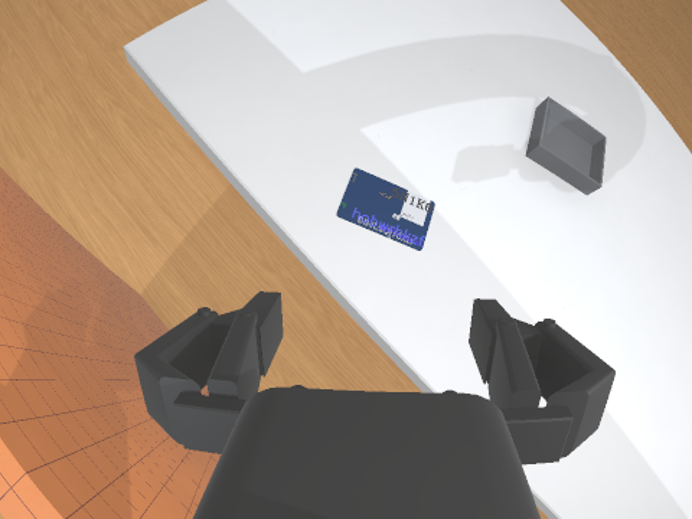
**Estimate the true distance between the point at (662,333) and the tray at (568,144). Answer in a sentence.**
A string stretched from the point at (662,333) to the tray at (568,144) would measure 0.271m.

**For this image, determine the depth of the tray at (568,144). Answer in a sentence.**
The distance between the lens and the tray at (568,144) is 0.487m.

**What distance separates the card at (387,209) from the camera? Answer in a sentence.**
The depth at the card at (387,209) is 0.407m.

